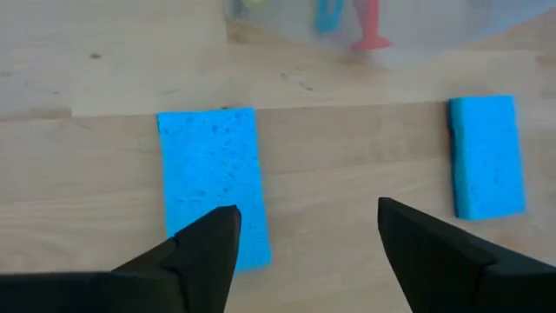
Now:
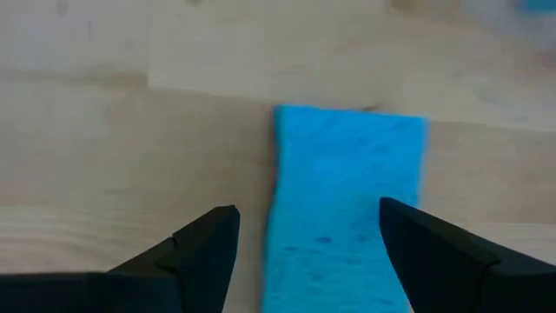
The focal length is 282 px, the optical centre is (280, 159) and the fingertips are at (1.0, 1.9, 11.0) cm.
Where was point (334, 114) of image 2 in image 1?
[192, 114]
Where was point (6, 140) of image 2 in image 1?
out of view
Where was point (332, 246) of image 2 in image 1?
[207, 196]
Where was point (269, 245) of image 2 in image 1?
[165, 201]
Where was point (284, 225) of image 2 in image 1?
[172, 188]
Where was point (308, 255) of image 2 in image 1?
[192, 203]
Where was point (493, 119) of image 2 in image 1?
[309, 103]
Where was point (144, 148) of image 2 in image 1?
[76, 155]
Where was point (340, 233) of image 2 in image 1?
[210, 187]
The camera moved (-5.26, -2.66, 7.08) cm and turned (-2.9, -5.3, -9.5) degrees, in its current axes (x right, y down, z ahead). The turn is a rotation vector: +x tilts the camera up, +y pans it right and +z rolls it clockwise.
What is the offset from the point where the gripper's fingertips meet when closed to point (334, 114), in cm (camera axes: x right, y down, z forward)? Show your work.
Same point in image 1: (192, 114)
Lens distortion: small
Corrected for the turn = (192, 114) rotated by (2.9, 5.3, 9.5) degrees = (229, 89)
Parallax in x = 229 − 334 = -105 px
Pixels from centre = 229 − 280 = -51 px
Depth = (focal length × move right − pixels from centre × move ahead) ÷ parallax = (282 × (-5.26) − (-51) × 7.08) ÷ (-105) = (-1483.32 − (-361.08)) ÷ (-105) = -1122.24 ÷ (-105) = 10.7 cm
Right of the camera = (x − centre x) × depth ÷ focal length = (334 − 280) × 10.7 ÷ 282 = 2.0 cm
Down from the camera = (y − centre y) × depth ÷ focal length = (114 − 159) × 10.7 ÷ 282 = -1.7 cm
From the fingertips = (right, down, depth) − fingertips = (2.0, -1.7, 10.7) − (1.0, 1.9, 11.0) = (1.0, -3.6, -0.3) cm
Is that point where the fingertips would close? no
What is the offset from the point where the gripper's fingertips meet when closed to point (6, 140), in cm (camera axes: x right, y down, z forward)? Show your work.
Same point in image 1: out of view, so can't triangulate
Depth by eye ≈ 10.4 cm
Right of the camera = (x − centre x) × depth ÷ focal length = (6 − 280) × 10.4 ÷ 282 = -10.1 cm
Down from the camera = (y − centre y) × depth ÷ focal length = (140 − 159) × 10.4 ÷ 282 = -0.7 cm
From the fingertips = (right, down, depth) − fingertips = (-10.1, -0.7, 10.4) − (1.0, 1.9, 11.0) = (-11.1, -2.6, -0.6) cm
Is that point where the fingertips would close? no
